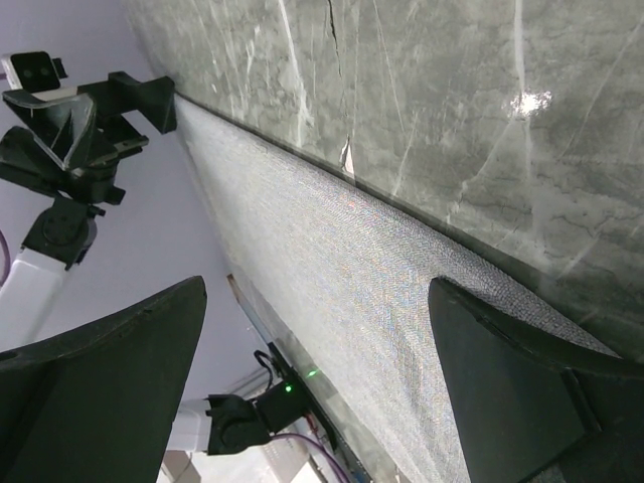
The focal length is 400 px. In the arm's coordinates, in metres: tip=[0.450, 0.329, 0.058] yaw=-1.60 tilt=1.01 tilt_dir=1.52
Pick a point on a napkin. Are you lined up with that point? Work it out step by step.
Napkin: pixel (352, 292)
Going straight down, the gripper lands at: (395, 247)
Gap right in the picture ~ -0.029 m
Gap up in the picture ~ -0.071 m
Picture right, in the arm's axes = (cos(yaw), sin(yaw)) = (cos(-1.60), sin(-1.60)) = (-0.029, -1.000)
Picture up, in the arm's axes = (-sin(yaw), cos(yaw)) = (1.000, -0.029)
Move = gap right * picture right + gap up * picture up = -0.029 * (-0.029, -1.000) + (-0.071) * (1.000, -0.029) = (-0.070, 0.031) m
Goal = tip + move = (0.450, 0.329) + (-0.070, 0.031) = (0.380, 0.360) m
Distance to move = sqrt((-0.070)**2 + 0.031**2) = 0.077 m
Lined up (within 0.02 m)? 0.077 >= 0.02, so no
